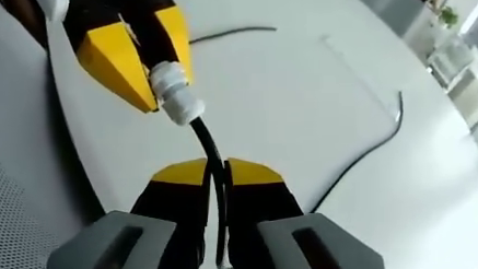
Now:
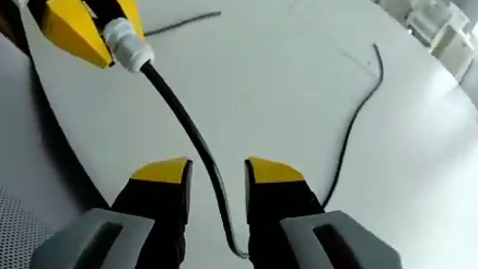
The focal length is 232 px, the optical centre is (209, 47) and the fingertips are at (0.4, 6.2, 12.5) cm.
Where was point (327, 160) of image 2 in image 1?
[320, 182]
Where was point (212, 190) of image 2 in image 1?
[216, 198]
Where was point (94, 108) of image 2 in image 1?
[109, 121]
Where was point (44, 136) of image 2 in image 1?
[52, 140]
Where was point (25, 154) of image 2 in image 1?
[31, 157]
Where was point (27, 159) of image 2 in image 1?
[31, 162]
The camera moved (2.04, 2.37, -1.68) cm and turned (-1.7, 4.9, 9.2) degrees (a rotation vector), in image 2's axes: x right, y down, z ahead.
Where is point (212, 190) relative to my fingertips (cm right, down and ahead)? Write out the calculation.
Match in image 1: (216, 198)
Lens distortion: too large to triangulate
Estimated depth ≈ 23.9 cm
Right of the camera ≈ 0.4 cm
Down from the camera ≈ 17.2 cm
Offset = (right, down, depth) - fingertips = (0.4, 17.2, 23.9) - (0.4, 6.2, 12.5) = (0.0, 11.0, 11.4) cm
Would closing now pinch that exact spot? no
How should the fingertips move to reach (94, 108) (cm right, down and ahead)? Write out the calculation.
Match in image 1: (109, 121)
Lens distortion: significant, but it mostly cancels in the depth
With the camera's turn undone = (109, 121) rotated by (1.7, -4.9, -9.2) degrees = (99, 133)
Parallax in y = 133 - 108 = 25 px
Pixels from centre = 133 - 47 = 86 px
Depth = (focal length × move down - pixels from centre × move ahead) / parallax = (232 × 2.37 - 86 × (-1.68)) / 25 = (549.84 - (-144.48)) / 25 = 694.32 / 25 = 27.8 cm
Right of the camera ≈ -15.6 cm
Down from the camera ≈ 8.3 cm
Offset = (right, down, depth) - fingertips = (-15.6, 8.3, 27.8) - (0.4, 6.2, 12.5) = (-16.0, 2.1, 15.3) cm
Would closing now pinch that exact spot? no
